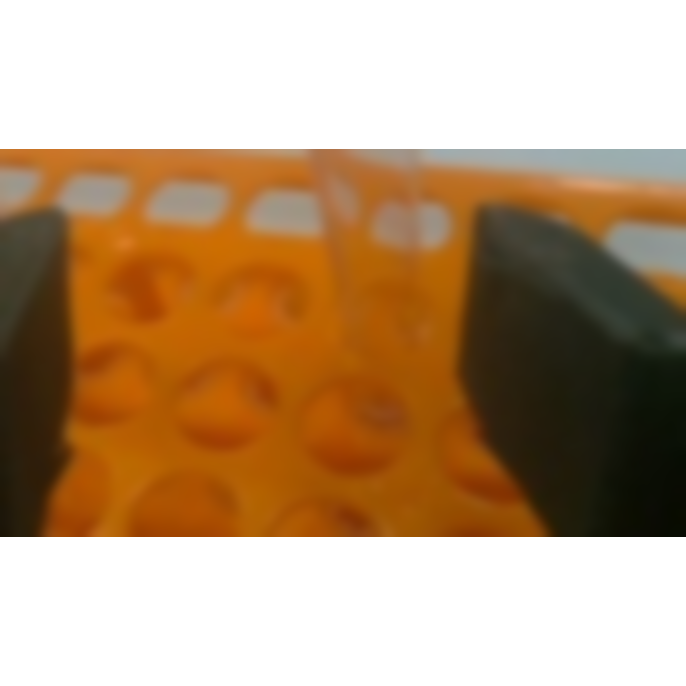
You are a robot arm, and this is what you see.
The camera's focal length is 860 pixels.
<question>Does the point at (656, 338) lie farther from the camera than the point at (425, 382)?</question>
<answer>No.</answer>
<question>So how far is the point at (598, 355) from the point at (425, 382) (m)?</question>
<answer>0.07 metres.</answer>
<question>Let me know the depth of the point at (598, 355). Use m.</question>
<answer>0.08 metres.</answer>
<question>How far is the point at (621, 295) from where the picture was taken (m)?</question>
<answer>0.08 metres.</answer>
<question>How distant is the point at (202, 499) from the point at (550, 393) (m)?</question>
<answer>0.07 metres.</answer>
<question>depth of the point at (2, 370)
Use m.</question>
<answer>0.07 metres.</answer>
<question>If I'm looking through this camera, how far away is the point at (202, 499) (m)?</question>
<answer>0.14 metres.</answer>
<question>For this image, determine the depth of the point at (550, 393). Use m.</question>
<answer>0.09 metres.</answer>
